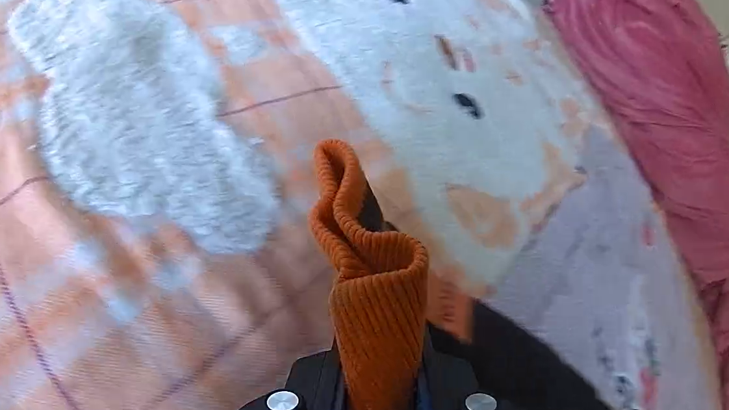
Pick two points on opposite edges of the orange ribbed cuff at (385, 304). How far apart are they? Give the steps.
Real span ~ 2.2 cm
Opposite edges: (331, 313), (426, 299)
Apparent span = sqrt((426 - 331)**2 + (313 - 299)**2) = 96 px
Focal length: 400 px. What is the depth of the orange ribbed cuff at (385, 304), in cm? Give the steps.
Distance = focal length * real span / apparent span = 400 * 2.2 / 96 = 9.2 cm
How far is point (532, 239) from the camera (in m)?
0.267
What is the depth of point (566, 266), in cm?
27.5
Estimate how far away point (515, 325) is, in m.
0.204
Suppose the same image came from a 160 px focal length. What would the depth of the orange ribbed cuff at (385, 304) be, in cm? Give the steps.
Distance = focal length * real span / apparent span = 160 * 2.2 / 96 = 3.7 cm
